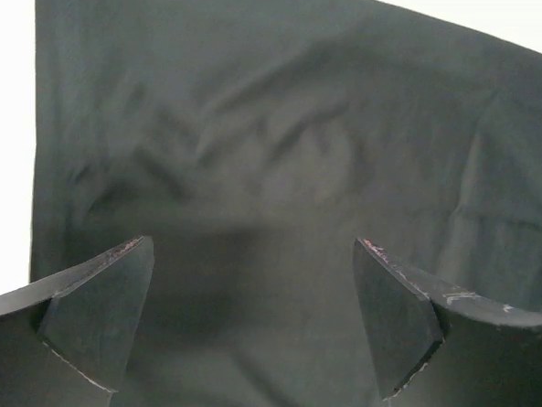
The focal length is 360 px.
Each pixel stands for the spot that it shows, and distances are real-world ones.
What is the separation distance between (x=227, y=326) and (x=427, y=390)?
0.162 meters

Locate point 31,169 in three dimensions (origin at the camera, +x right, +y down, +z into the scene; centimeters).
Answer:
(-11.8, -1.7, 17.3)

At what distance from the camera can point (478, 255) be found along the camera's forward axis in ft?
0.934

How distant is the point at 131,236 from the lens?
195 millimetres

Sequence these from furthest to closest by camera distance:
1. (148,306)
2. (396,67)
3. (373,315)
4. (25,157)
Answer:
(396,67) → (148,306) → (25,157) → (373,315)

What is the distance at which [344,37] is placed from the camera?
0.212 m

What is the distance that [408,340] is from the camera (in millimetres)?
92

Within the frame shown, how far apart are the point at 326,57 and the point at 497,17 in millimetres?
132

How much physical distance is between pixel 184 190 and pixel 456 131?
0.191 meters

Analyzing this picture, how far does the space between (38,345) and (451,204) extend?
0.264 m

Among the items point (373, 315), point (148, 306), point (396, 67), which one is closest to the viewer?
point (373, 315)

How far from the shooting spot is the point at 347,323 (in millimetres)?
257

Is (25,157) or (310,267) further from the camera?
(310,267)

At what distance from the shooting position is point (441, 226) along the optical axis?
0.266 metres

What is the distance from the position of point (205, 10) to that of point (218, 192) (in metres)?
0.096

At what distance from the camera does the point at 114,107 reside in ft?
0.590

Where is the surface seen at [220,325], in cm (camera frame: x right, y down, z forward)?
(-3.2, 7.6, 22.4)

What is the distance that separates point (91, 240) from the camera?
7.44 inches

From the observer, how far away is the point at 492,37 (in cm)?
24.6

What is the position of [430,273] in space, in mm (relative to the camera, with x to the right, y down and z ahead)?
(121, 53, 272)

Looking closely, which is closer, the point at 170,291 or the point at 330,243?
the point at 170,291

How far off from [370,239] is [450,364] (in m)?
0.180

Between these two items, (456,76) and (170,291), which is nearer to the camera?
(170,291)
